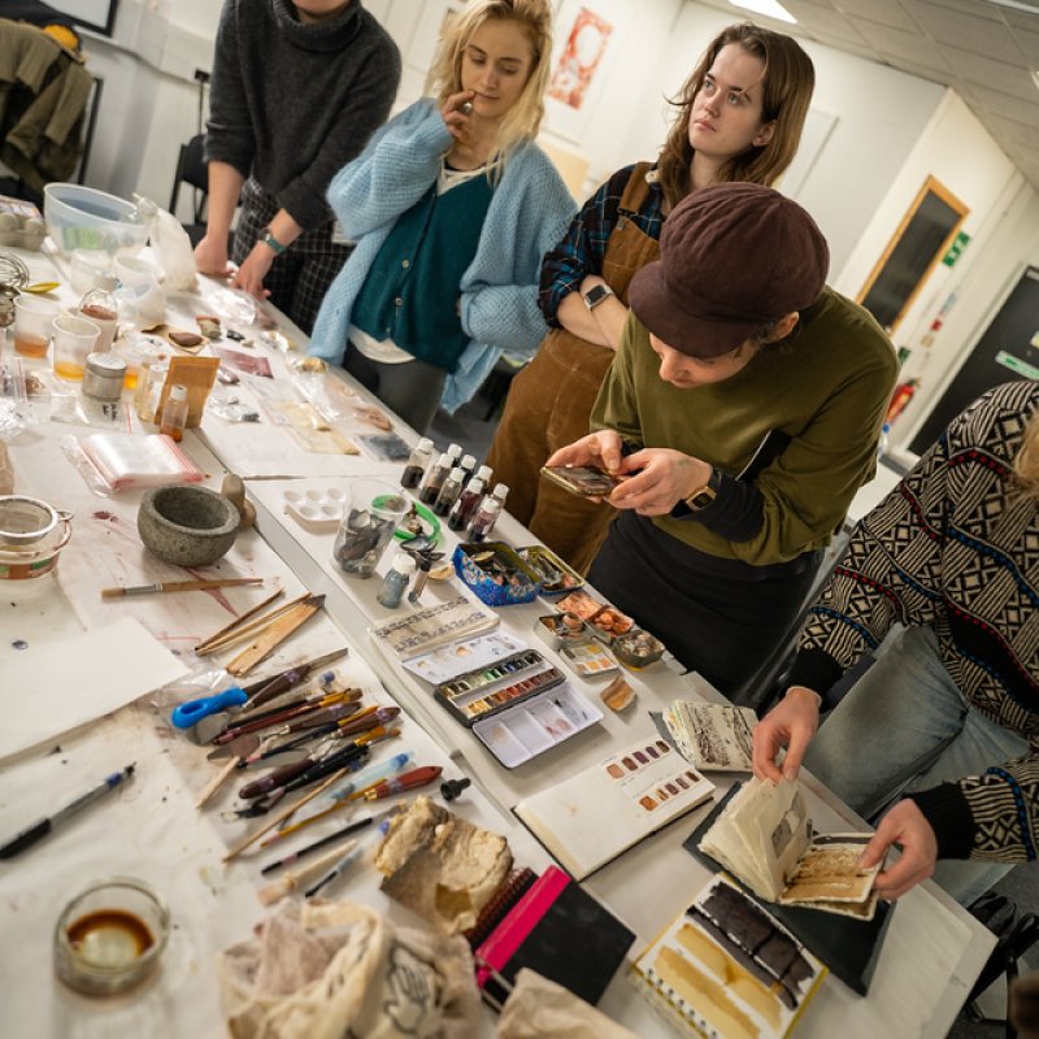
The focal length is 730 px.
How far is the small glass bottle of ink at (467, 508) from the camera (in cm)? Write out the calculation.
Opposite edges: (480, 478), (454, 531)
Physical span: about 12.5 cm
Span in the image = sqrt((480 - 454)^2 + (531 - 478)^2) = 59 px
Depth = focal length * physical span / span in the image = 730 * 12.5 / 59 = 154.7 cm
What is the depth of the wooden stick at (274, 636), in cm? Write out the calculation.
Opposite edges: (229, 674), (318, 595)
Physical span: about 17.4 cm
Span in the image = sqrt((318 - 229)^2 + (674 - 595)^2) = 119 px
Depth = focal length * physical span / span in the image = 730 * 17.4 / 119 = 106.7 cm
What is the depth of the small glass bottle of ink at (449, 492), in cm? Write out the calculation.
Opposite edges: (461, 467), (437, 515)
Physical span: about 11.6 cm
Span in the image = sqrt((461 - 437)^2 + (515 - 467)^2) = 54 px
Depth = focal length * physical span / span in the image = 730 * 11.6 / 54 = 156.8 cm
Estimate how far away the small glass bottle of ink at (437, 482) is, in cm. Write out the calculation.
Opposite edges: (447, 454), (422, 502)
Physical span: about 11.8 cm
Span in the image = sqrt((447 - 422)^2 + (502 - 454)^2) = 54 px
Depth = focal length * physical span / span in the image = 730 * 11.8 / 54 = 159.5 cm
